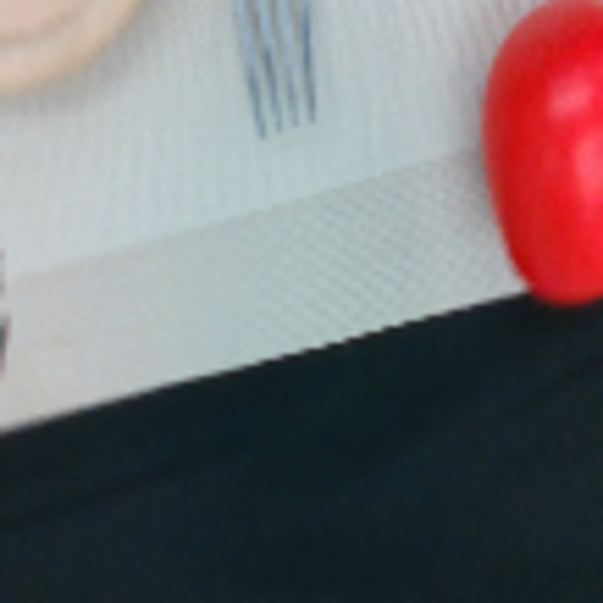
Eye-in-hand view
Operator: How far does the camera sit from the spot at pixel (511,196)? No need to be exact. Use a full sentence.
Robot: From the look of it, the spot at pixel (511,196) is 21 centimetres from the camera.
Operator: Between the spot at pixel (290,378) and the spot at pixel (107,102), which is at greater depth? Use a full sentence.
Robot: Between the spot at pixel (290,378) and the spot at pixel (107,102), the greater distance from the camera belongs to the spot at pixel (290,378).
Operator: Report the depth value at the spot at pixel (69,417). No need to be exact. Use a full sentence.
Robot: The spot at pixel (69,417) is at a depth of 26 centimetres.
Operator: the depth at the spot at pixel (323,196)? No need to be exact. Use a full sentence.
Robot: The range from the camera to the spot at pixel (323,196) is 23 centimetres.
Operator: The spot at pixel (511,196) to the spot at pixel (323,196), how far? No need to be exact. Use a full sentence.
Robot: distance from the spot at pixel (511,196) to the spot at pixel (323,196) is roughly 6 centimetres
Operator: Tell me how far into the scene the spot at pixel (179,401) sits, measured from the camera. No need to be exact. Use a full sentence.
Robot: The spot at pixel (179,401) lies at roughly 26 centimetres from the camera.
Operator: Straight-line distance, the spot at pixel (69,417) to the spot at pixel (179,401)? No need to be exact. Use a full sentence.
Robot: Between the spot at pixel (69,417) and the spot at pixel (179,401), the distance is 4 centimetres.
